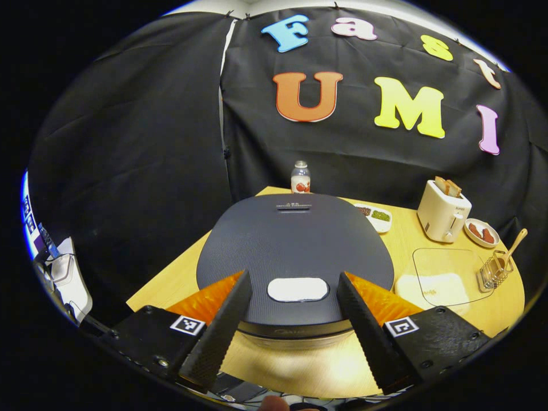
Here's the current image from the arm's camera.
distance camera to point (367, 156) (centimeters) = 67.0
point-to-point distance point (381, 191)–point (394, 250) (centimeters) = 41.5
farther from viewpoint point (275, 127) vs point (394, 250) = point (275, 127)
Distance (point (224, 315), point (275, 127)) (centimeters) = 84.0
point (381, 191) vs point (224, 315) nearer = point (224, 315)
